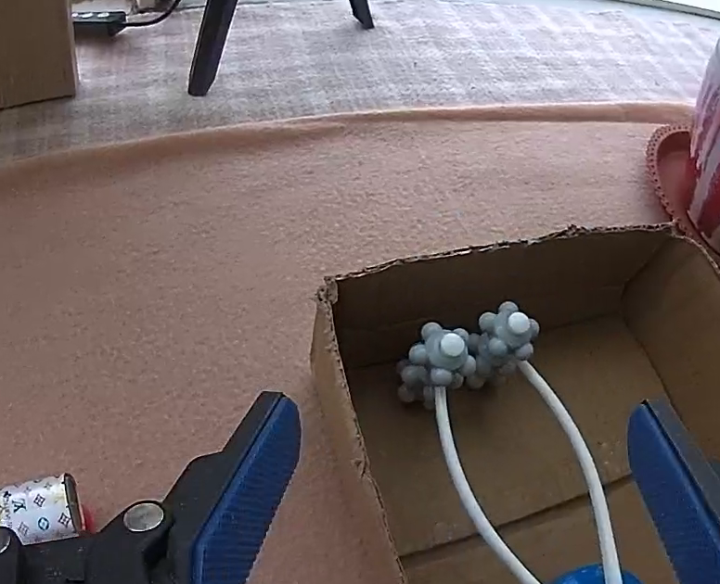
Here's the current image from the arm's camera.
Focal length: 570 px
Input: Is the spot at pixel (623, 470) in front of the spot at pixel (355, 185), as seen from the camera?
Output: Yes
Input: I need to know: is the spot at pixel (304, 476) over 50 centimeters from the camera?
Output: No
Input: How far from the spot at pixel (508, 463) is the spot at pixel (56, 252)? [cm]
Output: ~22.2 centimeters
